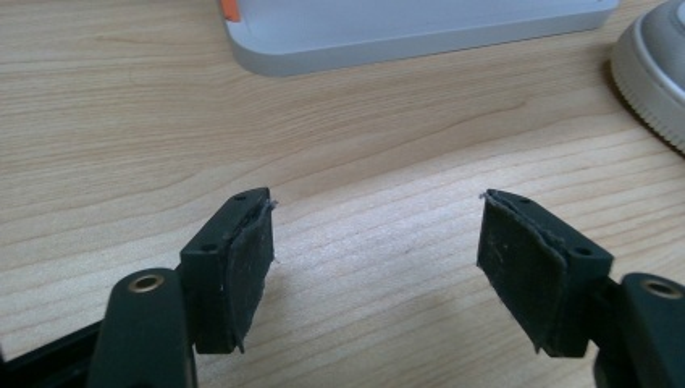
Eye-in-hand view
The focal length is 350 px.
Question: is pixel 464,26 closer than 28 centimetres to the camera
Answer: Yes

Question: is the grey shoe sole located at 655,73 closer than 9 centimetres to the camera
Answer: No

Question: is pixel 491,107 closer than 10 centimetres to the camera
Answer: No

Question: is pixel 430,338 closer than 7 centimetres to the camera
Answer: No

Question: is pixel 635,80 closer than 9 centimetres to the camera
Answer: No

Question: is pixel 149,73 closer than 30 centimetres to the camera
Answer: Yes

